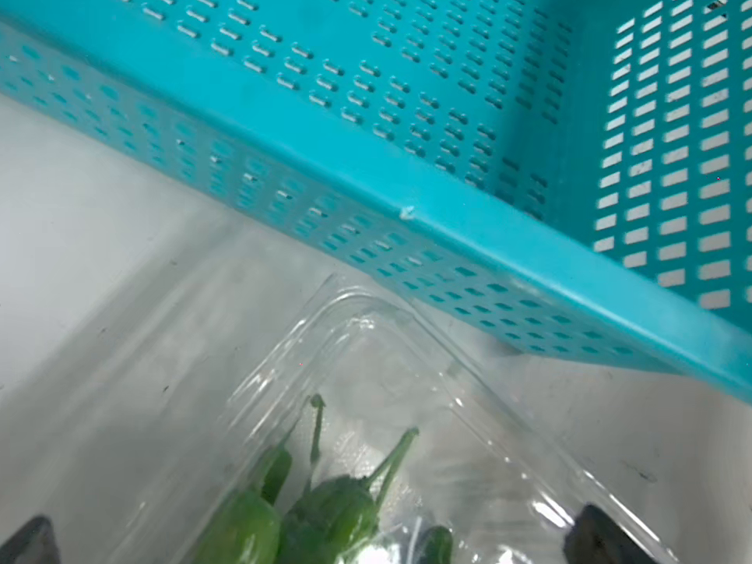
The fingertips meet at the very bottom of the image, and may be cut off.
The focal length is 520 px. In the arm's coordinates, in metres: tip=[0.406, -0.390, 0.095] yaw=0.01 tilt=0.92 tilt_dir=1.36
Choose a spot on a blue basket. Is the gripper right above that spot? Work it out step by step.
Blue basket: pixel (508, 32)
Spot straight below the gripper: (240, 521)
Gap right in the picture ≈ 0.125 m
Gap up in the picture ≈ 0.207 m
Picture right, in the arm's axes = (cos(yaw), sin(yaw)) = (cos(0.01), sin(0.01)) = (1.000, 0.010)
Picture up, in the arm's axes = (-sin(yaw), cos(yaw)) = (-0.010, 1.000)
Move = gap right × picture right + gap up × picture up = 0.125 × (1.000, 0.010) + 0.207 × (-0.010, 1.000) = (0.123, 0.208) m
Goal = tip + move = (0.406, -0.390) + (0.123, 0.208) = (0.529, -0.182) m
Length of the move = √(0.123² + 0.208²) = 0.242 m
Lined up (within 0.02 m)? 0.242 ≥ 0.02, so no
